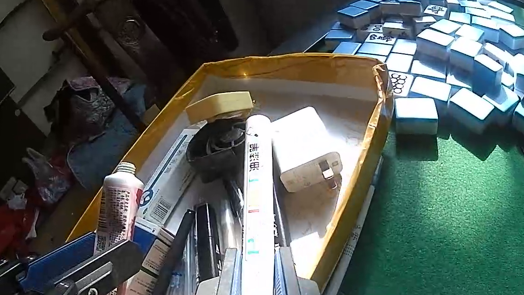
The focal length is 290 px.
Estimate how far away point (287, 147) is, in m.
0.21
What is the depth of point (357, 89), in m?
0.23
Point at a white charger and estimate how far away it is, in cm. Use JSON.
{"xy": [305, 150], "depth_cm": 20.3}
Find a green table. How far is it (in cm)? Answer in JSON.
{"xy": [460, 243], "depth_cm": 16.3}
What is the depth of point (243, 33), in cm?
167.3
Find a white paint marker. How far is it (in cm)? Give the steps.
Pixel: (258, 224)
Edge pixels: (241, 257), (274, 257)
Span in pixels = 274 - 241 = 33 px
Real span ≈ 1.4 cm
Distance = focal length * real span / span in pixels = 290 * 1.4 / 33 = 12.3 cm
